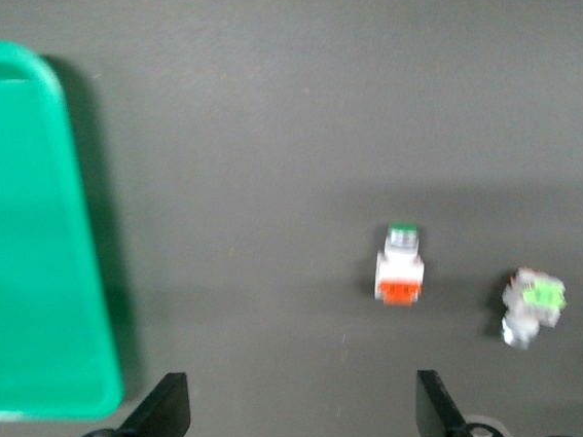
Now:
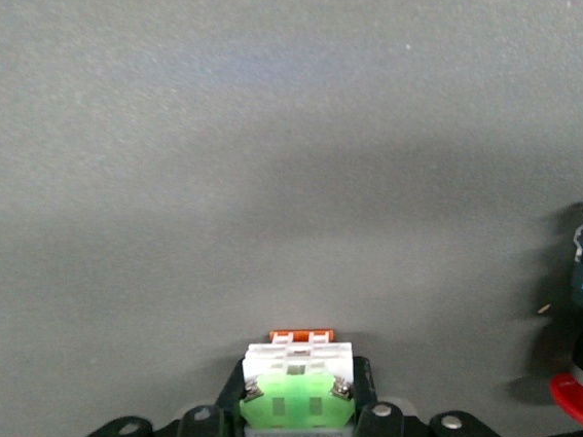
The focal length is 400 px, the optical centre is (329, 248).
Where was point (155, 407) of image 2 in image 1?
[459, 296]
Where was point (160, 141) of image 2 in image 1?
[507, 184]
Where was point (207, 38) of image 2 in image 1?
[539, 149]
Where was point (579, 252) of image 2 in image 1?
out of view
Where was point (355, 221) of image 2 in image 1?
[572, 226]
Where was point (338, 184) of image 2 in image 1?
[571, 211]
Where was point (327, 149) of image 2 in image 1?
[571, 197]
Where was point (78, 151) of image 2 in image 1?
[473, 183]
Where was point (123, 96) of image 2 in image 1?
[499, 165]
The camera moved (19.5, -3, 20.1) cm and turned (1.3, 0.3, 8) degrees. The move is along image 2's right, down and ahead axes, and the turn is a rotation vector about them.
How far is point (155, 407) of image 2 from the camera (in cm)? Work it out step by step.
Same point in image 1: (459, 296)
Lens distortion: small
Without the rotation = (459, 296) rotated by (-1.3, -0.3, -8) degrees = (463, 287)
Disparity in x = 463 − 155 = 308 px
Pixels from centre = 463 − 329 = 134 px
Depth = (focal length × move right − pixels from centre × move ahead) ÷ disparity = (400 × 19.5 − 134 × 20.1) ÷ 308 = (7800 − 2693.4) ÷ 308 = 5106.6 ÷ 308 = 16.6 cm
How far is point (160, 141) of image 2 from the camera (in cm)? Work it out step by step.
Same point in image 1: (507, 184)
Lens distortion: small
Without the rotation = (507, 184) rotated by (-1.3, -0.3, -8) degrees = (494, 170)
Disparity in x = 494 − 160 = 334 px
Pixels from centre = 494 − 329 = 165 px
Depth = (focal length × move right − pixels from centre × move ahead) ÷ disparity = (400 × 19.5 − 165 × 20.1) ÷ 334 = (7800 − 3316.5) ÷ 334 = 4483.5 ÷ 334 = 13.4 cm
